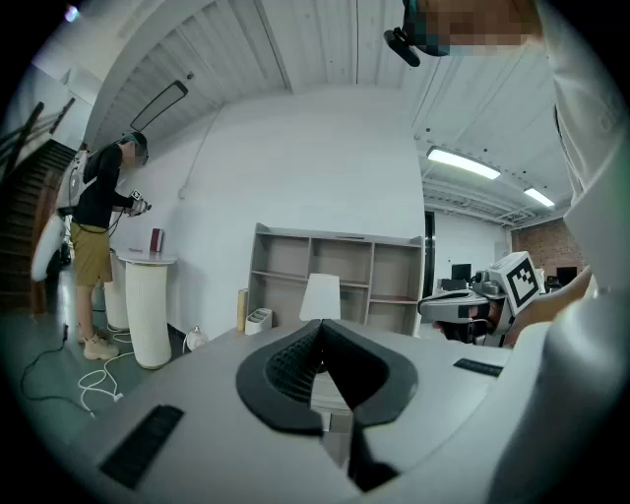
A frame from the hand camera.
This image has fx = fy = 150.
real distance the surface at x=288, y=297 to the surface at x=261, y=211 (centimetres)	60
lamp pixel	x=320, y=296
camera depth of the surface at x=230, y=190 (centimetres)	102
